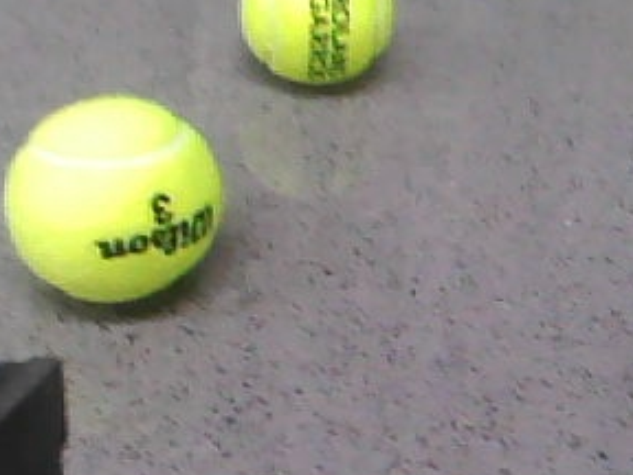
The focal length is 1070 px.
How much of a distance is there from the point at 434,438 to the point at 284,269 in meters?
0.090

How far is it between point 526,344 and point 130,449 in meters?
0.134

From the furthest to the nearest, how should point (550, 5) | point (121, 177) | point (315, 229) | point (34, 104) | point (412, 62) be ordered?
point (550, 5), point (412, 62), point (34, 104), point (315, 229), point (121, 177)

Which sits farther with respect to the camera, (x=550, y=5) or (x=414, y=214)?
(x=550, y=5)

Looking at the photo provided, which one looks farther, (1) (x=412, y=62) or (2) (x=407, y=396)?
(1) (x=412, y=62)

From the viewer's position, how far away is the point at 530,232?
41.2 cm

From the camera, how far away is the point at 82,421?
0.332 metres

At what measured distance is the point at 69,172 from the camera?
1.089 ft

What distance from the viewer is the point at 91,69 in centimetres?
49.1

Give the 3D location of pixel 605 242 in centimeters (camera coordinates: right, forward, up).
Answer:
(11.1, 40.9, -0.2)

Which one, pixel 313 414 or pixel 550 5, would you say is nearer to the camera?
pixel 313 414

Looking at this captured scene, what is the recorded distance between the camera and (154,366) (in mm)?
350

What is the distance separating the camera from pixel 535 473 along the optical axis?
0.322 metres

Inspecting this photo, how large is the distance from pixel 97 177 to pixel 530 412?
15.3 centimetres

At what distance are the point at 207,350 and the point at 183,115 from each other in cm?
14.3

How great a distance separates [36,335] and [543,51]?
0.952ft

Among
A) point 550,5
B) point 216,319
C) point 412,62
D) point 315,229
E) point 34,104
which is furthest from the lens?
point 550,5

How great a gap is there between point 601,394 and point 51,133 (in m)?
0.194

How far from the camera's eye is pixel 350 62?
1.536 feet

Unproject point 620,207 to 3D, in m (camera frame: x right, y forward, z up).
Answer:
(0.122, 0.427, 0.012)

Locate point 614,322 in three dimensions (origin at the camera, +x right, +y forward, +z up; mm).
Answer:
(104, 375, -30)

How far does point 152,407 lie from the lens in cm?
33.7

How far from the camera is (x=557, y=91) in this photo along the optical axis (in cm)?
49.6
